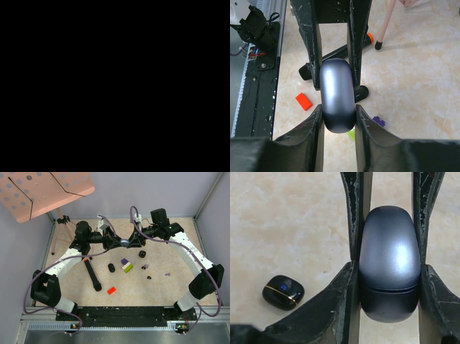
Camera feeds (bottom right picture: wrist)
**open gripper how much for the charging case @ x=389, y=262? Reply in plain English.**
The real-world width of the charging case @ x=389, y=262 is close to 0.027 m.

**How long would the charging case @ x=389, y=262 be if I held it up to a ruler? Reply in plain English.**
Tip to tip, the charging case @ x=389, y=262 measures about 0.053 m.

